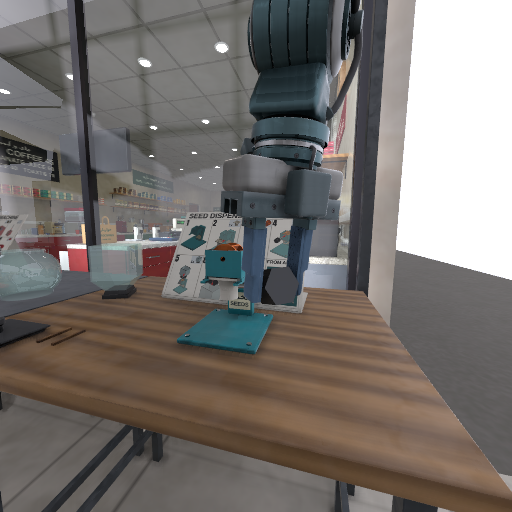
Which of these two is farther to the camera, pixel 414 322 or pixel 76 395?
pixel 414 322

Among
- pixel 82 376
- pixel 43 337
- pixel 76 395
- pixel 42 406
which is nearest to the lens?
pixel 76 395

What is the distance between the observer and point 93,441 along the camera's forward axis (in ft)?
3.67

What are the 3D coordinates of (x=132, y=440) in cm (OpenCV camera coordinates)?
(-60.2, 89.9, 112.7)

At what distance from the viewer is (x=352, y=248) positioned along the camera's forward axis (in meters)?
1.01

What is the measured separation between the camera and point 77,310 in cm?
58.8

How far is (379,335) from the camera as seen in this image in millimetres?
464

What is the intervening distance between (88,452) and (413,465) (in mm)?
1442

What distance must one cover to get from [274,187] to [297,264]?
9.0 centimetres

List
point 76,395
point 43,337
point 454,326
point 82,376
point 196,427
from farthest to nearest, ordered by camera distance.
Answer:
point 454,326
point 43,337
point 82,376
point 76,395
point 196,427

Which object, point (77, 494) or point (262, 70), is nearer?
point (262, 70)

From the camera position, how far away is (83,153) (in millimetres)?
1308

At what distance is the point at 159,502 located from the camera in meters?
0.87

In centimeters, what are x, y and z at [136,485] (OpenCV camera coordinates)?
(-48.1, 92.3, 93.0)

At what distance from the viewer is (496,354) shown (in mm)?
1939

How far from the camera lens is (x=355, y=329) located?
1.611 ft

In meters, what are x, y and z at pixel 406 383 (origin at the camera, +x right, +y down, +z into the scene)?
(0.208, 0.177, 0.320)

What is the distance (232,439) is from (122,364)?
21.7cm

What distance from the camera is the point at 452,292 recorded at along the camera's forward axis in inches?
151.64

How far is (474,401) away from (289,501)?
131.0 centimetres

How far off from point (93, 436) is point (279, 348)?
1.34 m

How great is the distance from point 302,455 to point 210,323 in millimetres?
305
